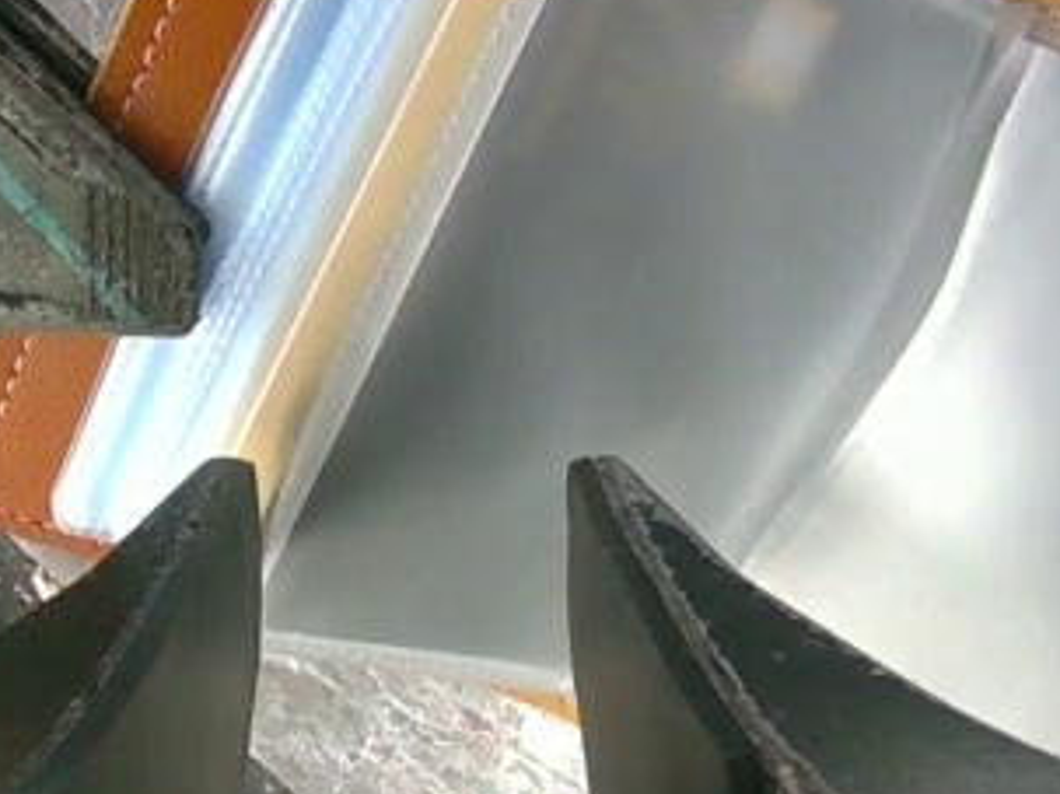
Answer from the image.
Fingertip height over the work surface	1.8 in
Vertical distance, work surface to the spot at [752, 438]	0.7 in
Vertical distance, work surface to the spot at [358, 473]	1.9 in
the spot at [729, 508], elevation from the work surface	0.6 in
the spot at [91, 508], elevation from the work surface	2.1 in
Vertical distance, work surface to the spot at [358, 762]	0.0 in
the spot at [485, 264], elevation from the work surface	1.8 in
